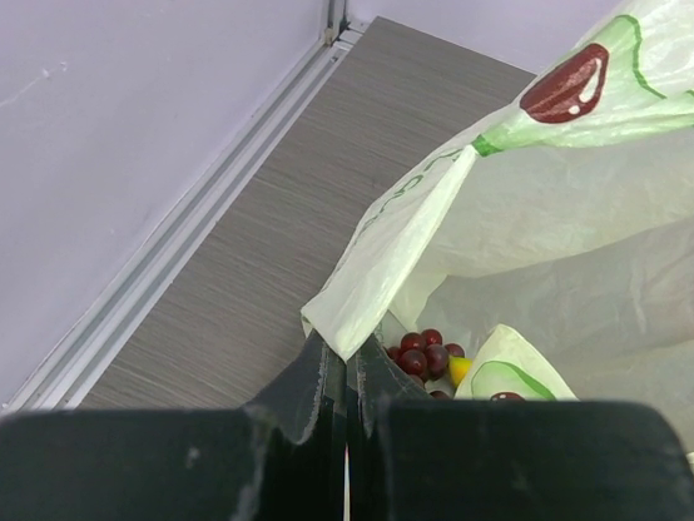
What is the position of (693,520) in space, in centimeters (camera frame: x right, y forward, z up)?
(2.1, 2.9, -1.6)

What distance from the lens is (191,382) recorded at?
0.39m

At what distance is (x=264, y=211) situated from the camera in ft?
1.59

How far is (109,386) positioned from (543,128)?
370 mm

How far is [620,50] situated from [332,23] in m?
0.64

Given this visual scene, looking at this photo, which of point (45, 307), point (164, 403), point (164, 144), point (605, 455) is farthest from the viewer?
point (164, 144)

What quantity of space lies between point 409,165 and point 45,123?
33.7 centimetres

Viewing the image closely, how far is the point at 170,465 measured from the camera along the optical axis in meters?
0.03

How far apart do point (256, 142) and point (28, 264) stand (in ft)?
0.89

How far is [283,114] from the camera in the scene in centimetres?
58.9

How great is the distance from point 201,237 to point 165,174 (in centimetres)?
7.9

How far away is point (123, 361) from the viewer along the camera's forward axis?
1.283ft

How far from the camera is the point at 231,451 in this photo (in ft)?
0.11

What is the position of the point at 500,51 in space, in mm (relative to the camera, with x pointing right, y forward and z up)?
(203, 648, 275)

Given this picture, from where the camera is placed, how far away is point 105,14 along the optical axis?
1.142 feet

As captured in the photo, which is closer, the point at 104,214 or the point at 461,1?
the point at 104,214

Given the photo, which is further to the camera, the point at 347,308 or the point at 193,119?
the point at 193,119

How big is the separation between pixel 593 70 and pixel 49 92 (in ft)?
1.12

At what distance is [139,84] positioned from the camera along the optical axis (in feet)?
1.34

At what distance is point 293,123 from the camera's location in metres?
0.55

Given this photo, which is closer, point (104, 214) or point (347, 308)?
point (347, 308)

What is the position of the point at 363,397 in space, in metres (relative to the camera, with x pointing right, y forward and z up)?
(0.003, 0.086, -0.024)

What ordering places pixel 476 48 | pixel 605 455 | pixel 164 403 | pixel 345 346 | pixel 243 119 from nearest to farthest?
pixel 605 455 → pixel 345 346 → pixel 164 403 → pixel 243 119 → pixel 476 48
